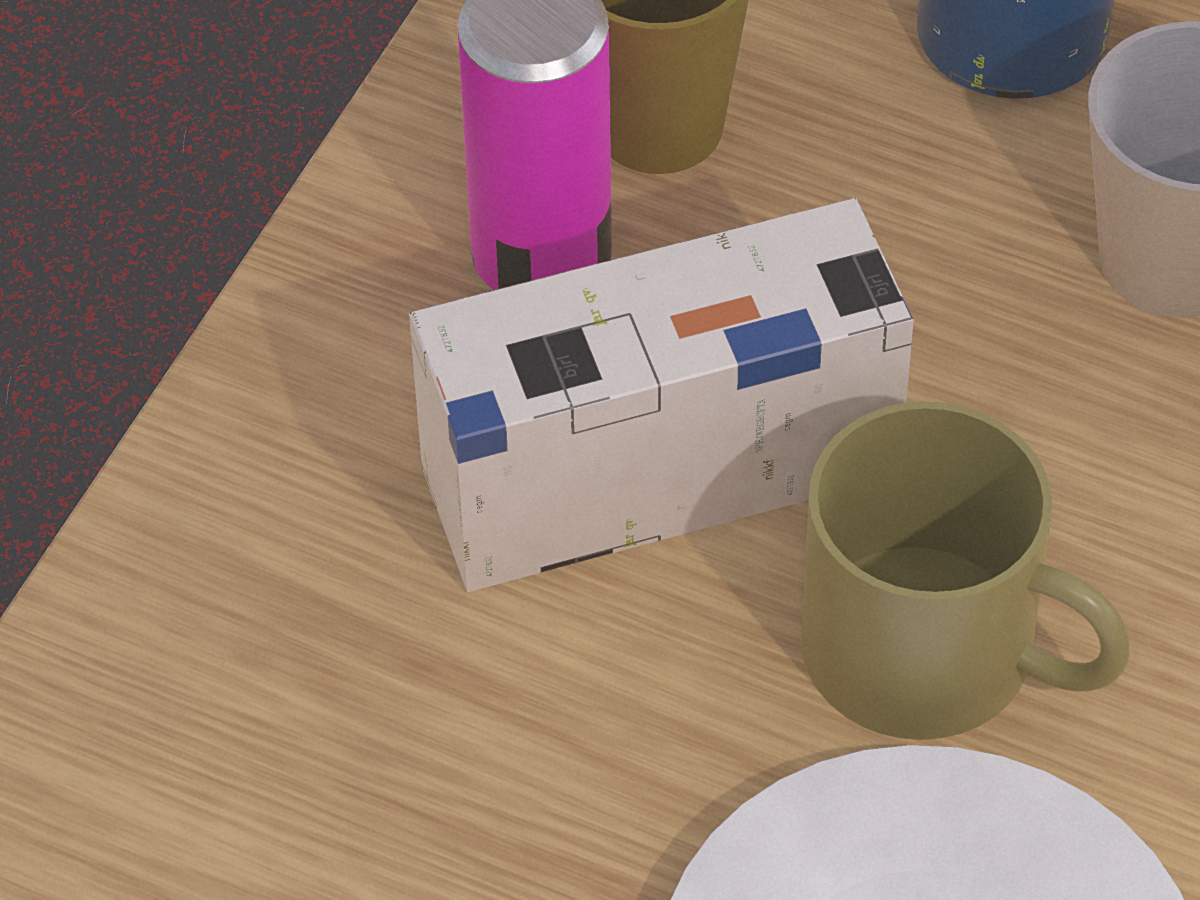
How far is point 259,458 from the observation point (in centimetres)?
140.5

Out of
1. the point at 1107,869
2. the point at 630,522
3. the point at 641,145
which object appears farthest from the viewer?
the point at 641,145

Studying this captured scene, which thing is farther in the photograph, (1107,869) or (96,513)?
(96,513)

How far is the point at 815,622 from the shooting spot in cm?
131.6

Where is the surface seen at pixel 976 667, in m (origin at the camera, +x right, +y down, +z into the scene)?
(0.127, 0.073, 1.300)

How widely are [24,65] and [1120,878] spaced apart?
1580 mm

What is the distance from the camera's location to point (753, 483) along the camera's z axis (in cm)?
137.1

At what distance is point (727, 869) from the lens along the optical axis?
50.47 inches

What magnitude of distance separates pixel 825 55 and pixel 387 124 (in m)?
0.17

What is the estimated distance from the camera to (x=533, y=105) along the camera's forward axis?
1349mm

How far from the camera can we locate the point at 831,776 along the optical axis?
4.265 ft

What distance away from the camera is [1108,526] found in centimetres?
138.3

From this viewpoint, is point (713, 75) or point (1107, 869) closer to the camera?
point (1107, 869)

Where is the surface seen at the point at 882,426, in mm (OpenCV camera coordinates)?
(96, -8, 1310)

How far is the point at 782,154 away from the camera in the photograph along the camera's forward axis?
4.883 ft

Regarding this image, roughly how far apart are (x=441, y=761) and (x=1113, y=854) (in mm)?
232

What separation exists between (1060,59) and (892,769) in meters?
0.32
